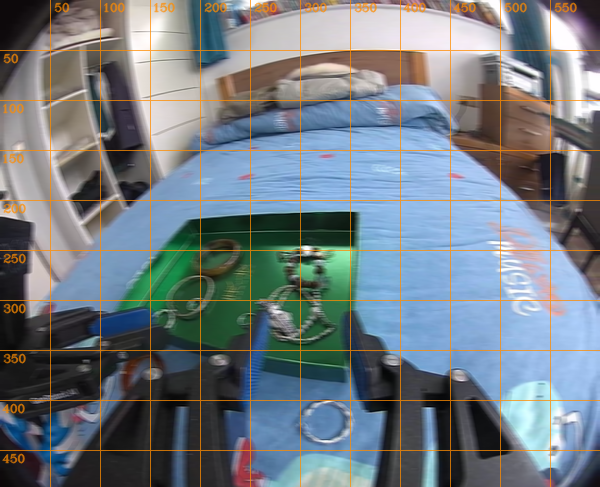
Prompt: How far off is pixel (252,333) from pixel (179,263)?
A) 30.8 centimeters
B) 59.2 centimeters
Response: A

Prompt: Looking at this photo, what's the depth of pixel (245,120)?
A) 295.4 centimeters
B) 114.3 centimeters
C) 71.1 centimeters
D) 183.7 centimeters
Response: B

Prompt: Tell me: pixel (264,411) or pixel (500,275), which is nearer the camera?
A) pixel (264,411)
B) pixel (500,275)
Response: A

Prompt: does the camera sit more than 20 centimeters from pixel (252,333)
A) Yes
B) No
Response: B

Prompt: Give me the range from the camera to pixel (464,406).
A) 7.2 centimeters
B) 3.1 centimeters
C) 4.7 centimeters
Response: C

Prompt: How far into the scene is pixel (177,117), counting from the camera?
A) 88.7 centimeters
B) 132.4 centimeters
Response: B

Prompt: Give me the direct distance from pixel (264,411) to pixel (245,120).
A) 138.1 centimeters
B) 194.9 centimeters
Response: A

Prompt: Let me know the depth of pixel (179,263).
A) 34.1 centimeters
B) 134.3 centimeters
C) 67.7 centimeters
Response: A

